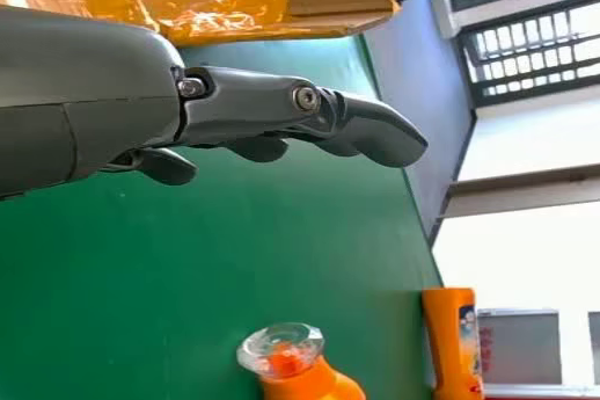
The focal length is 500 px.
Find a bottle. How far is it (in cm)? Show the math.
Position in the image: (450, 303)
Edges: (434, 366), (480, 361)
Size in pixels = sqrt((480 - 434)^2 + (366 - 361)^2) = 46 px
Physical size ≈ 5.6 cm
Depth = focal length * physical size / size in pixels = 500 * 5.6 / 46 = 60.9 cm
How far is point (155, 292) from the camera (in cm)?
29.0
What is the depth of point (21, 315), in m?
0.223
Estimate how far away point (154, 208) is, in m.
0.294
